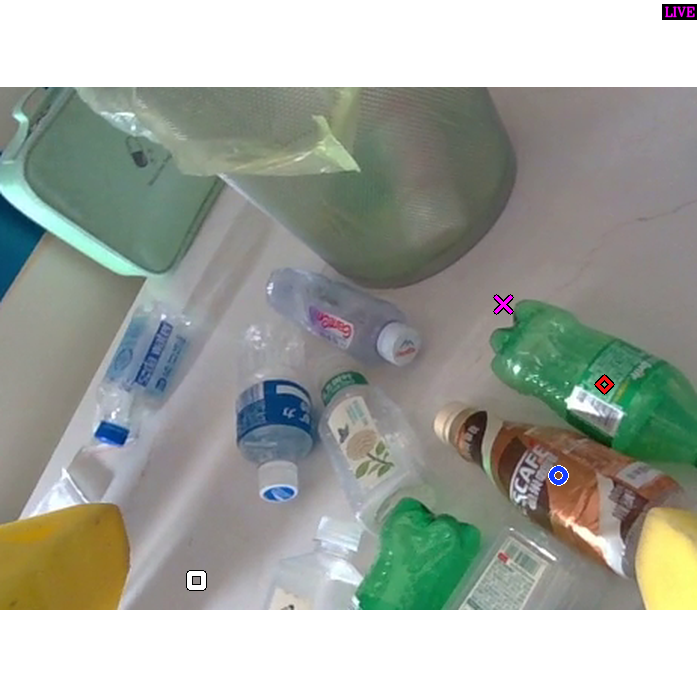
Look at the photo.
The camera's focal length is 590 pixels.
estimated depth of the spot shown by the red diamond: 32.8 centimeters
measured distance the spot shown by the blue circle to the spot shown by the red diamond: 5.7 centimeters
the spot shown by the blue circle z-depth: 32.0 centimeters
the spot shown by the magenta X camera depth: 46.7 centimeters
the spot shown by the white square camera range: 51.8 centimeters
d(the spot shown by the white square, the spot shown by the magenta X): 34.7 centimeters
